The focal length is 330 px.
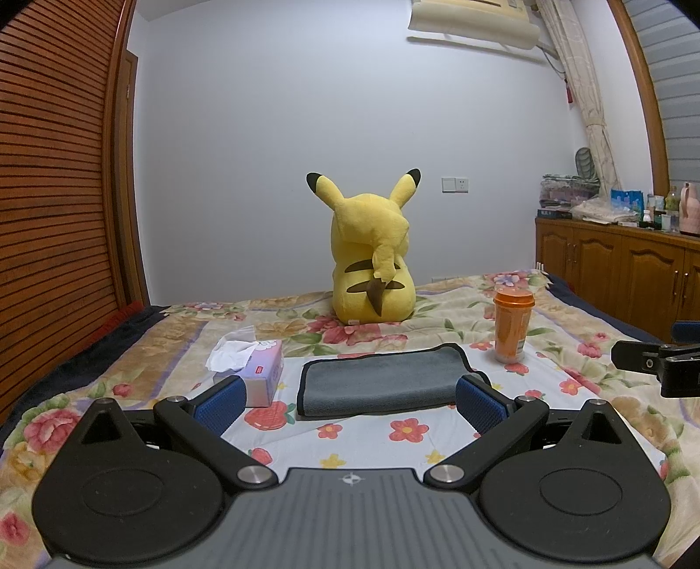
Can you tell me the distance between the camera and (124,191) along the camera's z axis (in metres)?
1.517

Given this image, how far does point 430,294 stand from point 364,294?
0.343 metres

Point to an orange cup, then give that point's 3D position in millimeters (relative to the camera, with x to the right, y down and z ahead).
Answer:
(512,326), at (295, 43, 557)

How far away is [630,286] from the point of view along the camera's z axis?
1.118 metres

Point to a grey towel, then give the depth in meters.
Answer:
(385, 378), 0.544 meters

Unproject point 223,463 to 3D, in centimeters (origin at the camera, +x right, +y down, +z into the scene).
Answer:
(-2.9, 3.6, 6.2)

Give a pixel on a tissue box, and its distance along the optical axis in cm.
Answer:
(258,372), 48.8 cm

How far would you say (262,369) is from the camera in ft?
1.642

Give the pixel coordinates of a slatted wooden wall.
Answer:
[52, 219]

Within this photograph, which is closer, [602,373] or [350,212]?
[602,373]

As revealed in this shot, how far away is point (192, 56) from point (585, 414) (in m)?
2.380

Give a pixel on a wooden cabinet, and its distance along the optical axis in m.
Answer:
(621, 271), 1.171 m

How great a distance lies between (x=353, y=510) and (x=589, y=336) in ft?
2.857

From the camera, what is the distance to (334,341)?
0.800m

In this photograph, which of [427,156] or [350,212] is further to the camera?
[427,156]

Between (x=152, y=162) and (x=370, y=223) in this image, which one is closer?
(x=370, y=223)

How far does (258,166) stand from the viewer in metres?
1.700

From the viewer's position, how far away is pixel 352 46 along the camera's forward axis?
5.021 feet

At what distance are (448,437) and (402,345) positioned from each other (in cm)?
35.2

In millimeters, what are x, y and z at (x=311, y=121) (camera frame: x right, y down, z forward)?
(-244, -1048, 1654)

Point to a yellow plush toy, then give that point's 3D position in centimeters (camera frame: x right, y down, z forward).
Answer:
(372, 267), at (4.8, -9.7, 87.1)

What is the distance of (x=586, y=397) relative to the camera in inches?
16.42

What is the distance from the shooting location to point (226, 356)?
51.7 centimetres
